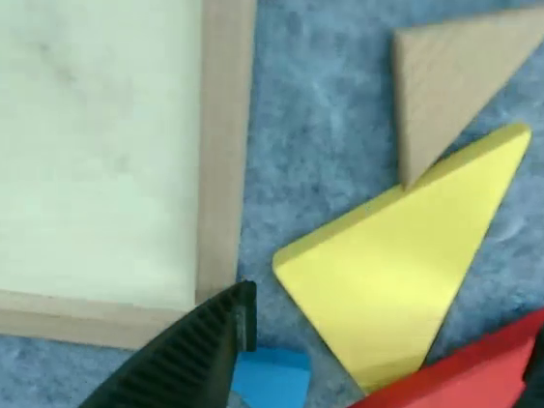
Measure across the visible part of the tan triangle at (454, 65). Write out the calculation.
Real size ≈ 2.2 cm
Edges: (412, 27), (491, 98)
Size in pixels = √((491 - 412)² + (98 - 27)²) = 106 px
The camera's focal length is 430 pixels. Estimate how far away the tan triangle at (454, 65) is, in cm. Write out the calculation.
Distance from the camera = focal length × real size / size in pixels = 430 × 2.2 / 106 = 8.9 cm
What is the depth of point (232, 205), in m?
0.103
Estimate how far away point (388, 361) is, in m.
0.123
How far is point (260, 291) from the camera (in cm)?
12.4
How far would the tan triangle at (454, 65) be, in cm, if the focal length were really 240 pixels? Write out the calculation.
Distance from the camera = focal length × real size / size in pixels = 240 × 2.2 / 106 = 5.0 cm
